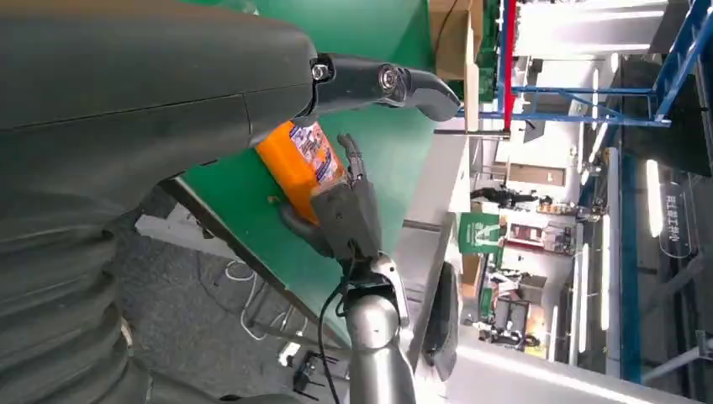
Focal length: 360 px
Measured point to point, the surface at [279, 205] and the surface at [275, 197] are 1.4 centimetres apart.
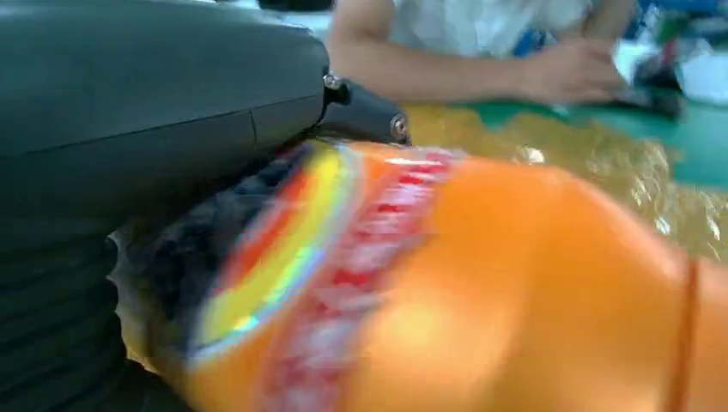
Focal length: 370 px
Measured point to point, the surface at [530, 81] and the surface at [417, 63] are 13.2 centimetres apart.
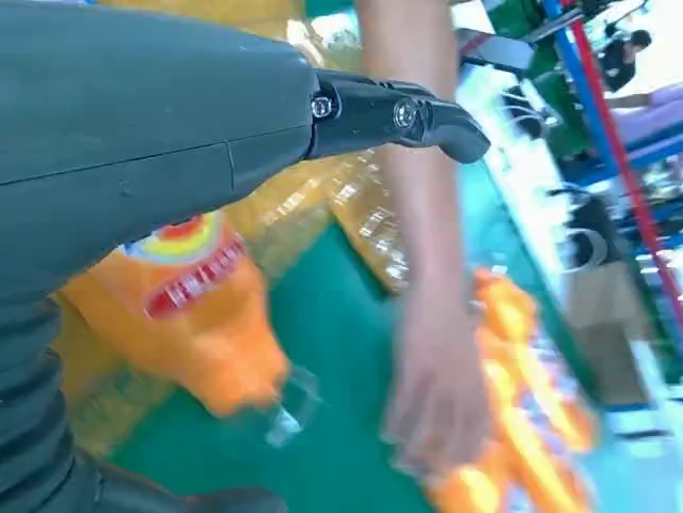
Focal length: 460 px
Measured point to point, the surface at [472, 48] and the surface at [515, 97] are 23.7 centimetres apart.
